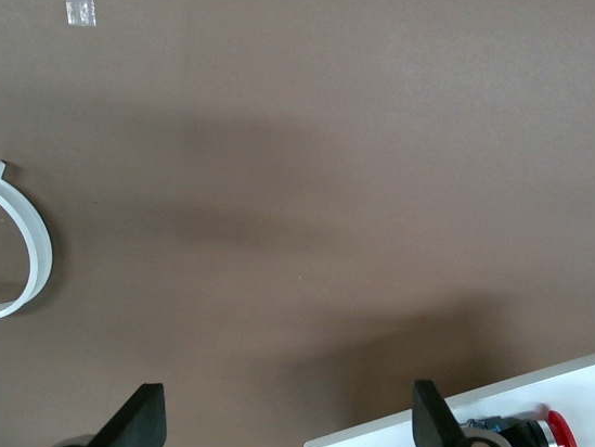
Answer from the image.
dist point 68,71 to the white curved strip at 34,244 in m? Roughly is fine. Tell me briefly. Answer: About 0.17 meters.
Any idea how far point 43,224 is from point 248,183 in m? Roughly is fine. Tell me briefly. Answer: I'd say 0.21 meters.
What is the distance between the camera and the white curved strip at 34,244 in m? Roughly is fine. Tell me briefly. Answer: I'd estimate 0.42 meters.
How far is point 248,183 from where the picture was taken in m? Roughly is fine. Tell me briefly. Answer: It's roughly 0.41 meters from the lens.
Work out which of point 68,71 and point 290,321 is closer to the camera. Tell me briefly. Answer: Looks like point 68,71.
